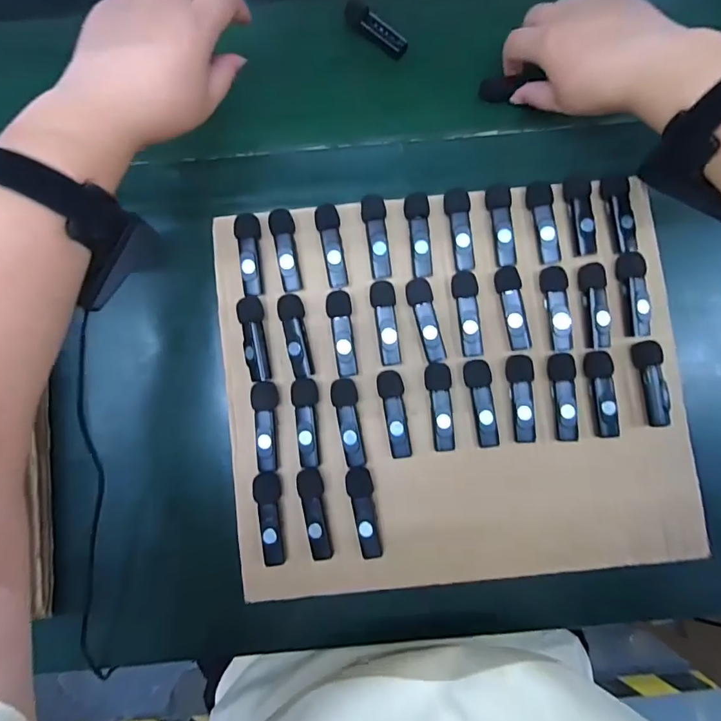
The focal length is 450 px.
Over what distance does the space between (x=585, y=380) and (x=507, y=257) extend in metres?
0.111

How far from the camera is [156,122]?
267 mm

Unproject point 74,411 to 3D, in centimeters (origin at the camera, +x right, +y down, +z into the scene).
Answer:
(-24.0, 4.1, 37.6)

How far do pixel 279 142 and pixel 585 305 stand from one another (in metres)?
0.300

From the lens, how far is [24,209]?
0.212 meters

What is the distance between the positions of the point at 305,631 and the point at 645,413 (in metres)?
0.319

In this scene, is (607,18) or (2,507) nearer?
(2,507)

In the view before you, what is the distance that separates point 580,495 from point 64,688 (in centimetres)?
118.7

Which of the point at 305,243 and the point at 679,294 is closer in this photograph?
the point at 305,243

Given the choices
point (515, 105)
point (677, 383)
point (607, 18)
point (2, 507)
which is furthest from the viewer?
point (515, 105)

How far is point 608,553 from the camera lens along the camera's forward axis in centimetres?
34.6

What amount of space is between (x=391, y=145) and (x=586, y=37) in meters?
0.163

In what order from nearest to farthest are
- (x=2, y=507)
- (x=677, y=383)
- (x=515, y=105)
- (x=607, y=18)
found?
(x=2, y=507)
(x=607, y=18)
(x=677, y=383)
(x=515, y=105)

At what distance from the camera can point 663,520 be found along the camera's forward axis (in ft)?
1.127

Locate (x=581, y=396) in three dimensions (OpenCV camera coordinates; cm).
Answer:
(16.9, 2.6, 34.7)

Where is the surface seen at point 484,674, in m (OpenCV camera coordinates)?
(0.073, 0.185, 0.280)

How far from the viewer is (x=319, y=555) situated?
33.6 centimetres

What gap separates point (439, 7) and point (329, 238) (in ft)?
0.888

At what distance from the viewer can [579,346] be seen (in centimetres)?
34.6

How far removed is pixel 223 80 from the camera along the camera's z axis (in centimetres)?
29.8

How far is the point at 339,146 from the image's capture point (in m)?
0.396

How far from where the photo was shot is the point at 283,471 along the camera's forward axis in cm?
34.7

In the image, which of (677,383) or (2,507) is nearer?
(2,507)
